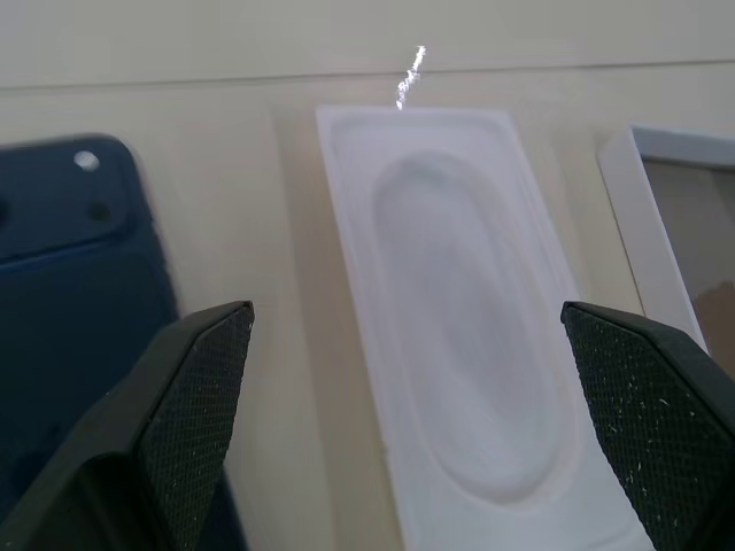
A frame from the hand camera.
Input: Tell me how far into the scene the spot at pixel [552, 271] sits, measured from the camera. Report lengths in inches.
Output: 7.4 inches or so.
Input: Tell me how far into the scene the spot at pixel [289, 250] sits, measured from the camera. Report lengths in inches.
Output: 6.4 inches or so.
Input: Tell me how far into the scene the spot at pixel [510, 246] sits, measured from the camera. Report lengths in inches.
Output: 7.6 inches or so.
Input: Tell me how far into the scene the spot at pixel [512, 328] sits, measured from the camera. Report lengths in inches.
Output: 7.1 inches or so.
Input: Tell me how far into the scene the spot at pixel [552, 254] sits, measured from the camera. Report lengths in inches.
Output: 7.6 inches or so.
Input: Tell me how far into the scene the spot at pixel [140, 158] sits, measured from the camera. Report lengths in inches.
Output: 6.5 inches or so.
